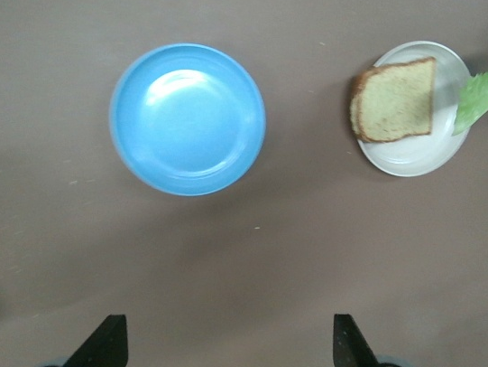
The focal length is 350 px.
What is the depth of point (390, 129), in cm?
50.8
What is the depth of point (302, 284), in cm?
59.0
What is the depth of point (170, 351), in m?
0.58
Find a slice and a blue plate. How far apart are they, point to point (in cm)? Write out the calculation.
Slice: at (391, 103), depth ~ 49.6 cm
Blue plate: at (188, 110), depth ~ 47.5 cm
Difference in the image plane ~ 28.7 cm
Depth difference = 49.6 - 47.5 = 2.1 cm
Straight-line distance = sqrt(difference in the image plane**2 + depth difference**2) = sqrt(28.7**2 + 2.1**2) = 28.8 cm
